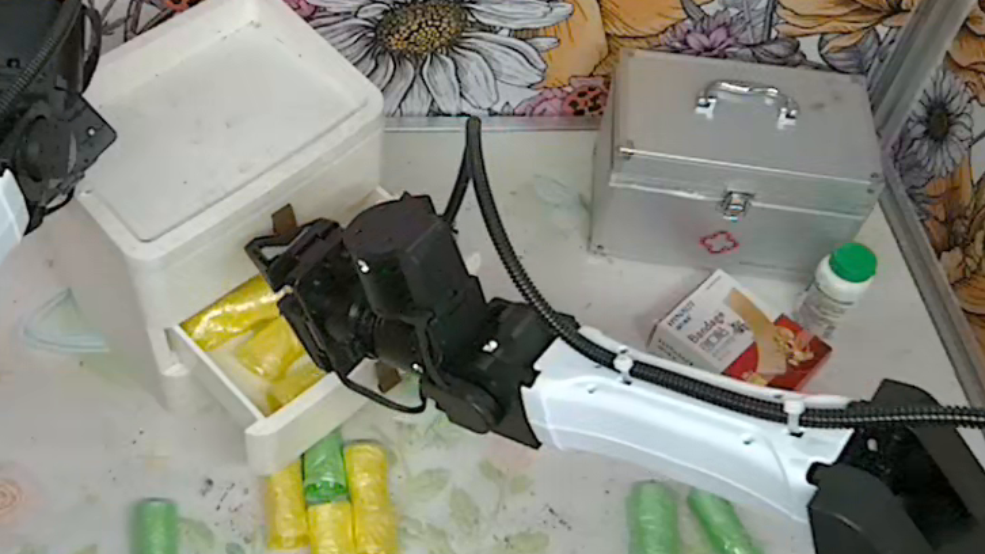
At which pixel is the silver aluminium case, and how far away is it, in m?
(699, 159), 1.000 m
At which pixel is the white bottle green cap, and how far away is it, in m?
(844, 274), 0.982 m
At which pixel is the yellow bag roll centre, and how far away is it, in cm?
(371, 531), 88.6 cm
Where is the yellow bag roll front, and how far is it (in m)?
(334, 526), 0.899 m
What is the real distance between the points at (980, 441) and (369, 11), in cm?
75.1
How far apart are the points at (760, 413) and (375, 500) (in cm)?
45.9
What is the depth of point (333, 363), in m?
0.78
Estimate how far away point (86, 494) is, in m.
0.94
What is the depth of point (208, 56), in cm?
96.0
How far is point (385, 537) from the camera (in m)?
0.89
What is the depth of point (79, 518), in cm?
93.0
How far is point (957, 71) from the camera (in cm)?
113.7
